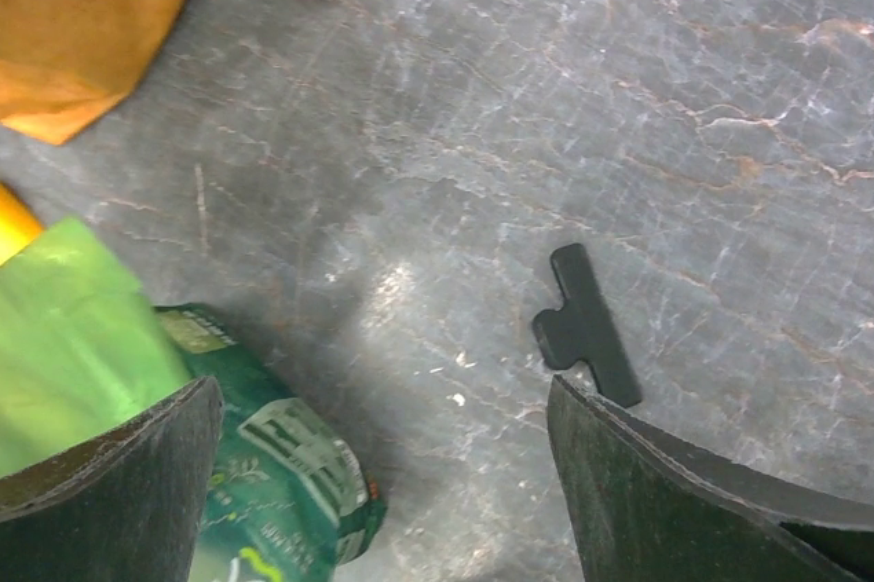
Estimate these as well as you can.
Q: How far must I translate sideways so my jaws align with the small black clip at 574,328? No need to be exact. Say it as you would aloud.
A: Eleven centimetres to the right
Q: How far does the arm still need to advance before the fingertips are even with the small black clip at 574,328? No need to be exact. Say it as you would aloud.
A: Thirteen centimetres
